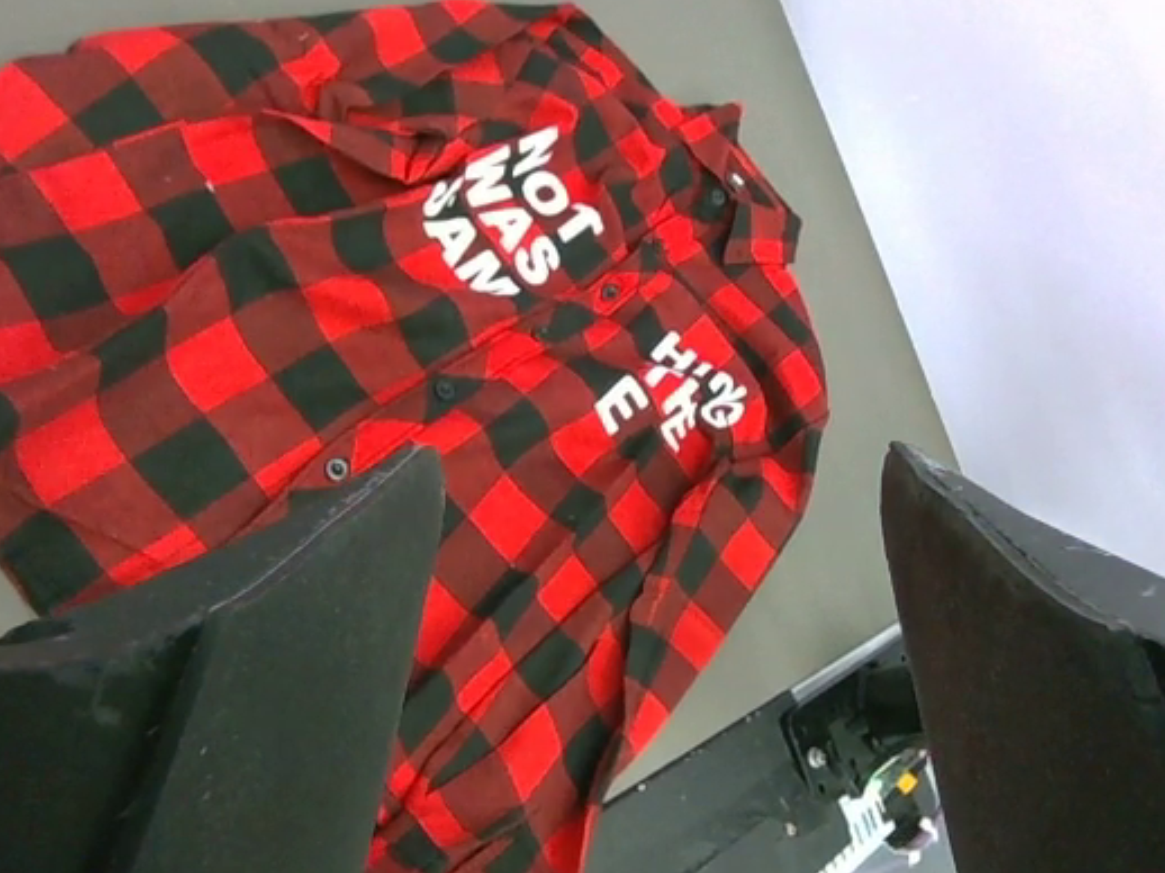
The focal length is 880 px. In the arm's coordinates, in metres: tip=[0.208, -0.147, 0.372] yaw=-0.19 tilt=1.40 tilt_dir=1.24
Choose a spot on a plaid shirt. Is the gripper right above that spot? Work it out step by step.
Plaid shirt: at (237, 262)
Going straight down, the gripper lands at: (177, 676)
Error right in the picture ≈ -0.024 m (measured in the arm's xy plane; from this camera angle, the point appears right of the landing spot)
Error up in the picture ≈ 0.199 m
Picture right, in the arm's axes = (cos(yaw), sin(yaw)) = (cos(-0.19), sin(-0.19)) = (0.982, -0.189)
Picture up, in the arm's axes = (-sin(yaw), cos(yaw)) = (0.189, 0.982)
Move = error right * picture right + error up * picture up = -0.024 * (0.982, -0.189) + 0.199 * (0.189, 0.982) = (0.014, 0.200) m
Goal = tip + move = (0.208, -0.147) + (0.014, 0.200) = (0.222, 0.053) m
Length of the move = sqrt(0.014^2 + 0.200^2) = 0.200 m
Lined up (within 0.02 m)? 0.200 >= 0.02, so no
